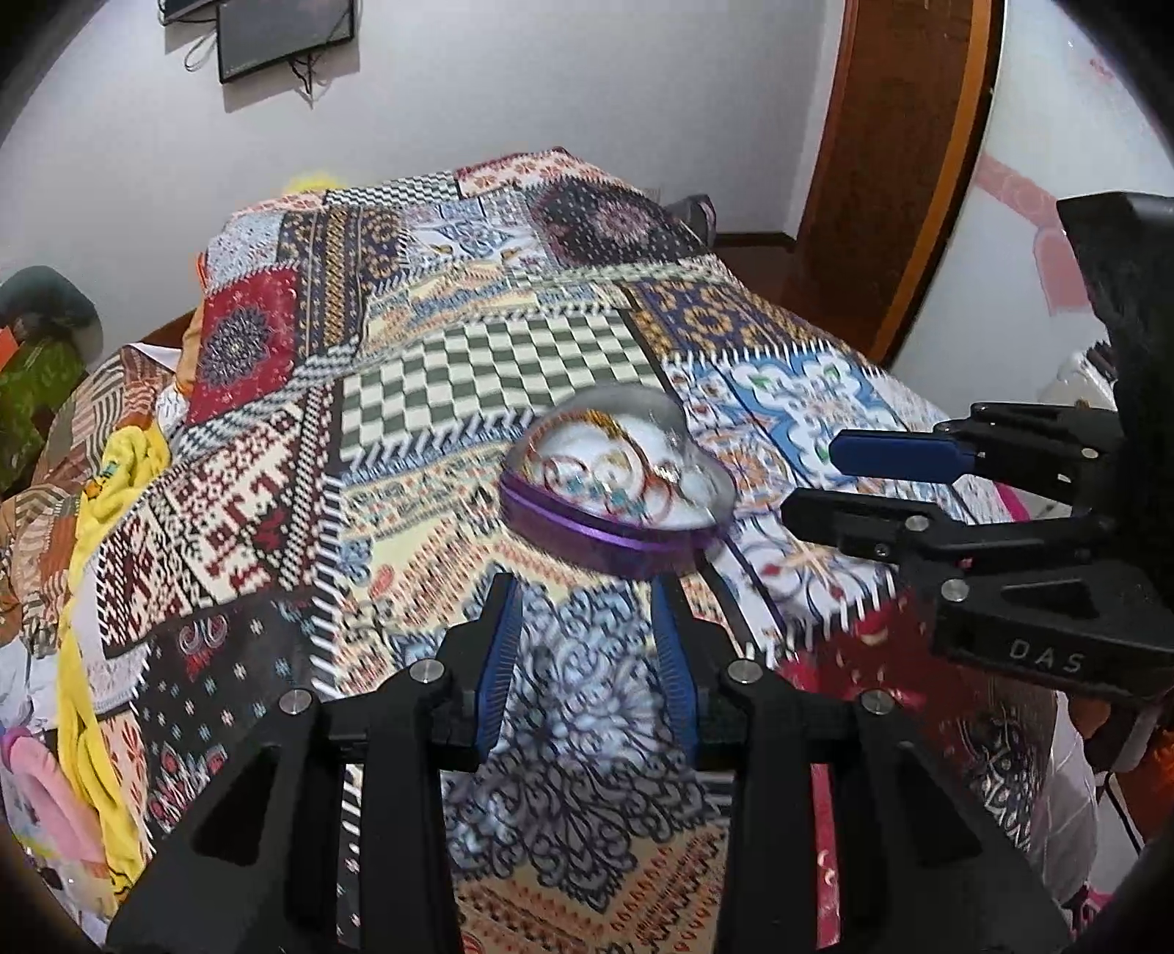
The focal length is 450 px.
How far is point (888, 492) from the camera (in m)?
0.213
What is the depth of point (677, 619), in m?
0.096
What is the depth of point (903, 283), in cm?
91.7
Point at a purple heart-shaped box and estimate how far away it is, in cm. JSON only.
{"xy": [613, 539], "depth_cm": 17.2}
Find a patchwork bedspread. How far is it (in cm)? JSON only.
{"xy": [478, 366], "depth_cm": 27.3}
